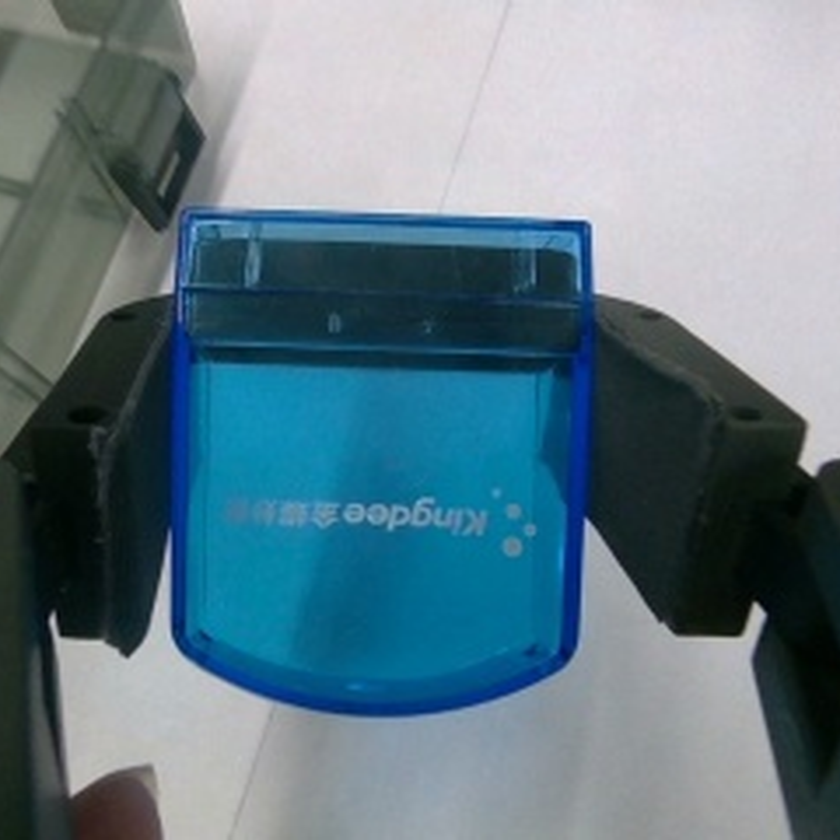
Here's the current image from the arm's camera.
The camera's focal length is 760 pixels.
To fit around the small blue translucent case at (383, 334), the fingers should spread 4.6 cm.
